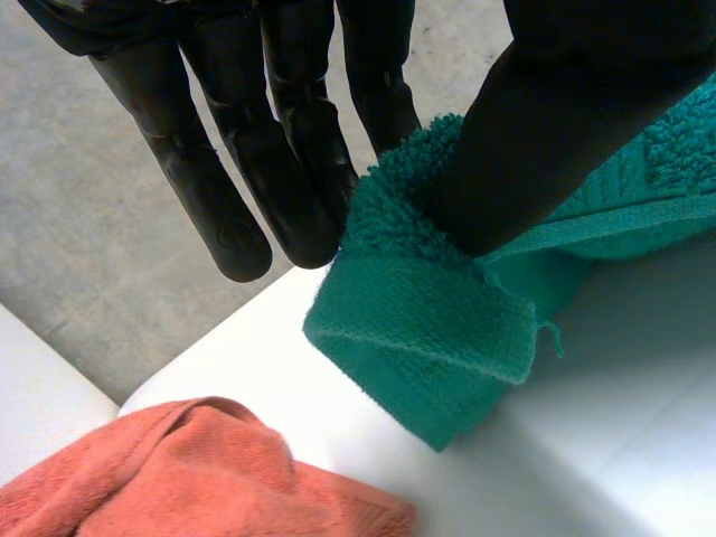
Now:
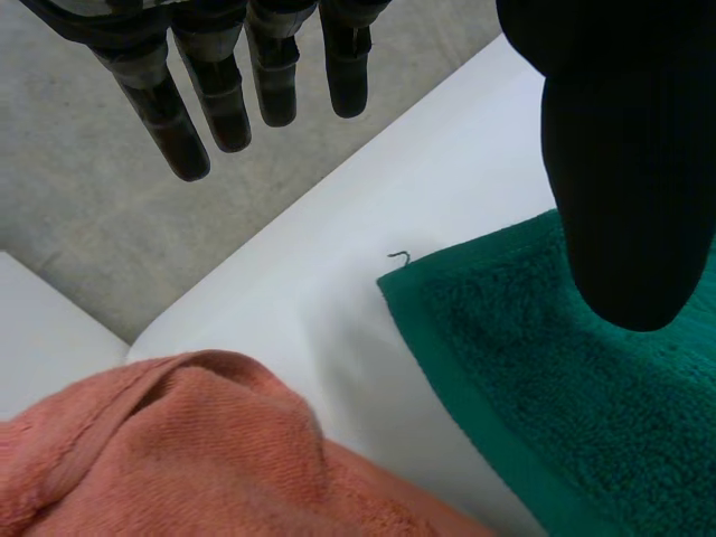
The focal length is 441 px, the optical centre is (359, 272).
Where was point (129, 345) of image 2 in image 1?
[118, 405]
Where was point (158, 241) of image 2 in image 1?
[154, 313]
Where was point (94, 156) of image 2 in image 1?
[107, 241]
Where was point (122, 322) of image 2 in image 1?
[114, 385]
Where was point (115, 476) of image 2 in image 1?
[161, 469]
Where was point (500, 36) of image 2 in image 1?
hidden
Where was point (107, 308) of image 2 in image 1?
[102, 372]
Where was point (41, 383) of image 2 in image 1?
[46, 436]
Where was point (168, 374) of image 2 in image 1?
[188, 410]
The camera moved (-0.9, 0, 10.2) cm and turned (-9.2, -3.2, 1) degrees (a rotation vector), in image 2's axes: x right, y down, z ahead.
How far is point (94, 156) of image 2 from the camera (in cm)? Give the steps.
Match in image 1: (107, 241)
Lens distortion: small
With the camera's turn undone = (107, 241) rotated by (9.2, 3.2, -1) degrees = (132, 175)
Shift in x = 132 - 94 = 38 px
Pixels from centre = 132 - 359 = -227 px
Depth = (focal length · move right - pixels from centre · move ahead) / shift = (441 · (-0.9) - (-227) · 10.2) / 38 = (-396.9 - (-2315.4)) / 38 = 1918.5 / 38 = 50.5 cm
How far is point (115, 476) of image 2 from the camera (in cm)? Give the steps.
Match in image 1: (161, 469)
Lens distortion: small
With the camera's turn undone = (161, 469) rotated by (9.2, 3.2, -1) degrees = (202, 389)
Shift in x = 202 - 115 = 87 px
Pixels from centre = 202 - 359 = -157 px
Depth = (focal length · move right - pixels from centre · move ahead) / shift = (441 · (-0.9) - (-157) · 10.2) / 87 = (-396.9 - (-1601.4)) / 87 = 1204.5 / 87 = 13.8 cm
